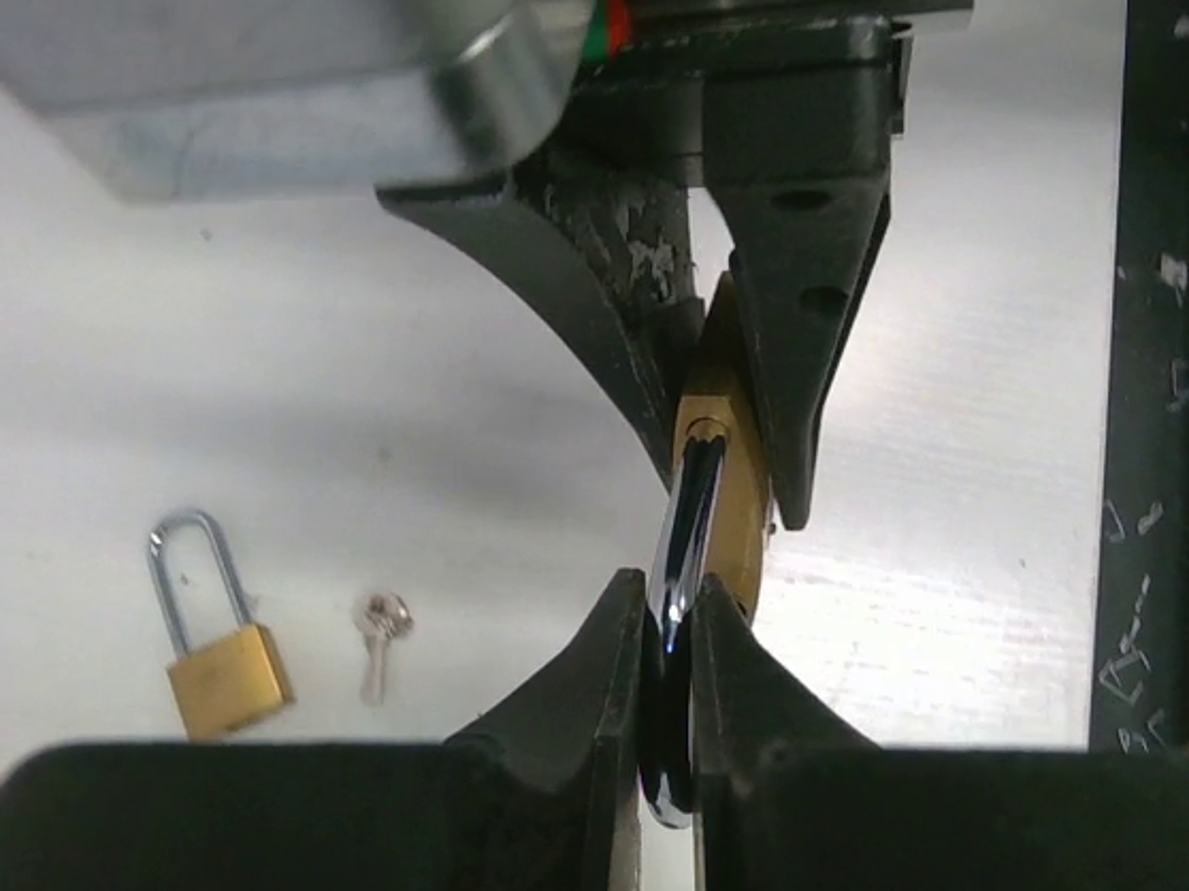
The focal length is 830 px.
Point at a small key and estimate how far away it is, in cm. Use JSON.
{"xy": [380, 612], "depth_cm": 25.9}
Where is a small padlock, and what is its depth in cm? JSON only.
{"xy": [229, 685], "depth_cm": 24.3}
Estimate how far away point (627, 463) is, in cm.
27.4
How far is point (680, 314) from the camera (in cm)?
17.9
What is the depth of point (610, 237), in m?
0.139
